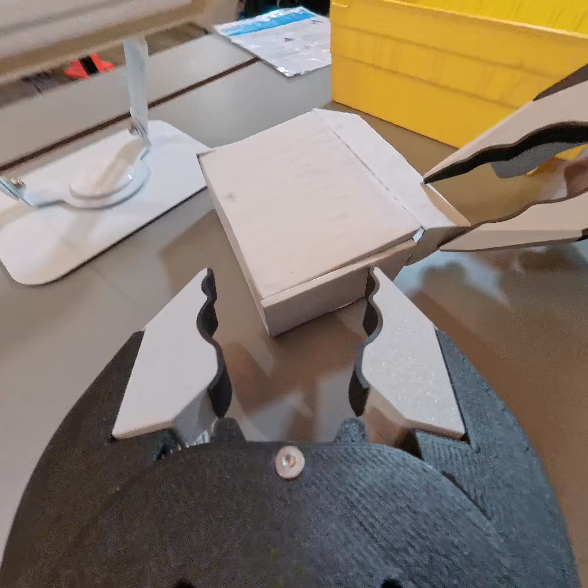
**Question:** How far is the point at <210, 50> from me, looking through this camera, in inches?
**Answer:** Approximately 18.0 in

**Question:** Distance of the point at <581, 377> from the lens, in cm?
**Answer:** Approximately 16.2 cm

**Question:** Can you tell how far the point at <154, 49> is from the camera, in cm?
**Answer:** Approximately 241.1 cm

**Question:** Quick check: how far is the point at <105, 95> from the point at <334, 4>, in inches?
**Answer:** Approximately 13.7 in

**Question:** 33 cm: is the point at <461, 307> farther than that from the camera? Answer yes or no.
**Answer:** No

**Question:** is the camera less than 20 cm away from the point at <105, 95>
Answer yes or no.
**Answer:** No

